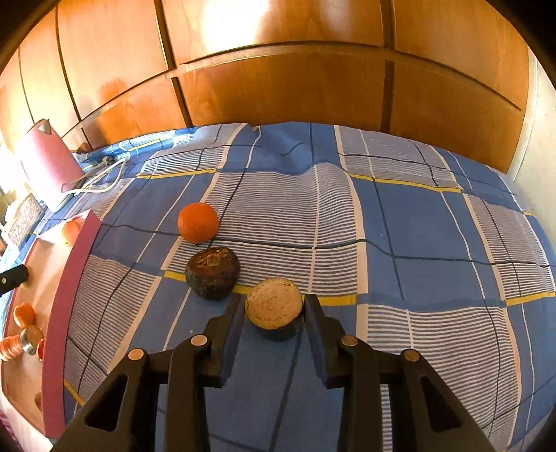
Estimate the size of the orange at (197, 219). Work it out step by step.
Real size ≈ 3.7 cm
Opposite edges: (193, 203), (203, 243)
Size in the image = √((203 - 193)² + (243 - 203)²) = 41 px
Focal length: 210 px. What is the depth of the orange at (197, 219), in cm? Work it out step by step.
Depth = focal length · real size / size in the image = 210 · 3.7 / 41 = 19.0 cm
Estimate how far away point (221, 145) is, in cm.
28.9
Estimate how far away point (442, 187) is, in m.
0.205
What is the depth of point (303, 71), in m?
0.269
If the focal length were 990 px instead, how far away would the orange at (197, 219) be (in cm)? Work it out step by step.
Depth = focal length · real size / size in the image = 990 · 3.7 / 41 = 89.3 cm
